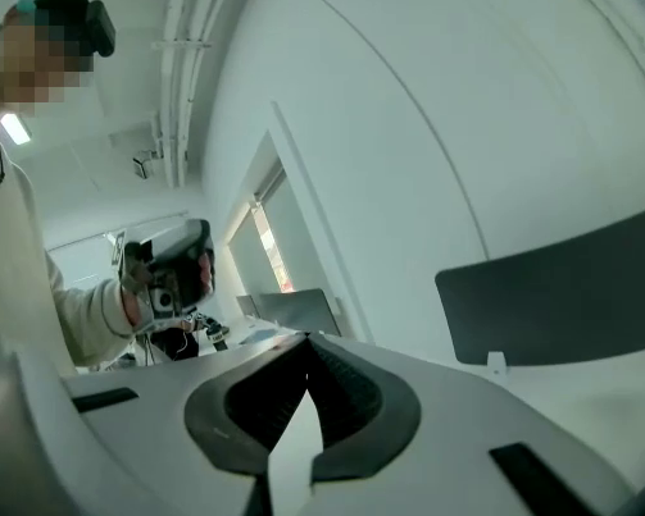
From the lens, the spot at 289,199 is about 119.9 centimeters away.
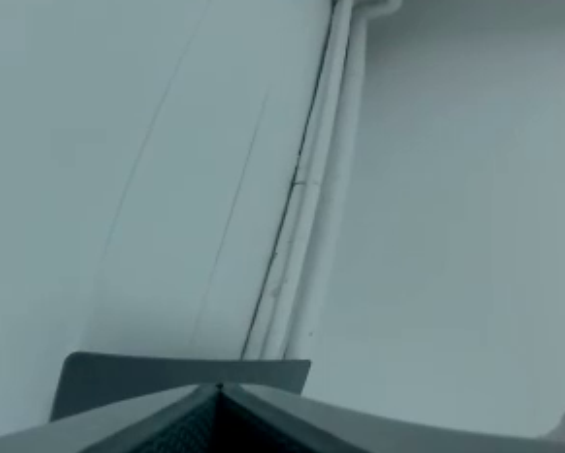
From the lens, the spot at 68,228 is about 41.6 centimeters away.
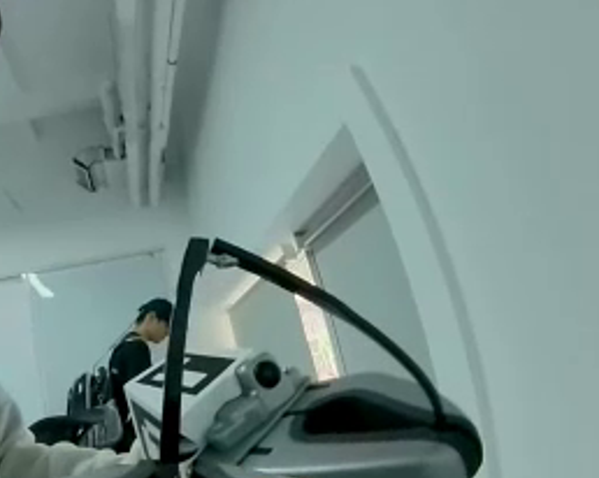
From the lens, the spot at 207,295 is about 252.1 centimeters away.
